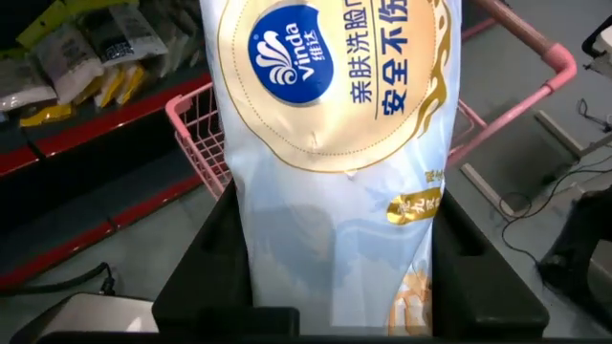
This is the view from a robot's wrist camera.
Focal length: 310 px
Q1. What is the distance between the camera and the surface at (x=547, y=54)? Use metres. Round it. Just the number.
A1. 0.5

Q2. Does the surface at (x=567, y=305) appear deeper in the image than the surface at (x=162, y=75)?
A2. Yep

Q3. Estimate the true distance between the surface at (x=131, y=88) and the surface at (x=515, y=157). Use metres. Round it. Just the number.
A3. 1.7

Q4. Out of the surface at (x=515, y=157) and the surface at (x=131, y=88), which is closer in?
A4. surface at (x=131, y=88)

